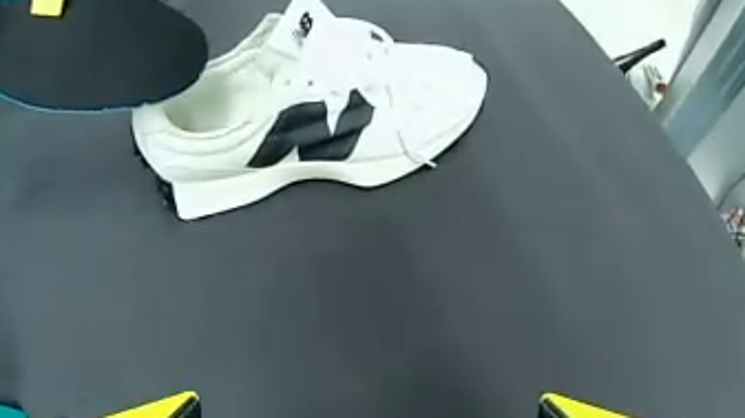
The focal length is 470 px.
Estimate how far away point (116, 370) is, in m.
0.300
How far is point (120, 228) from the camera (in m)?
0.355
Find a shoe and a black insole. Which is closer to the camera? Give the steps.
Shoe: at (319, 98), depth ≈ 31.3 cm
Black insole: at (122, 49), depth ≈ 24.8 cm
Comparison: 24.8 < 31.3
Answer: black insole
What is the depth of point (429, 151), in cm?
37.3
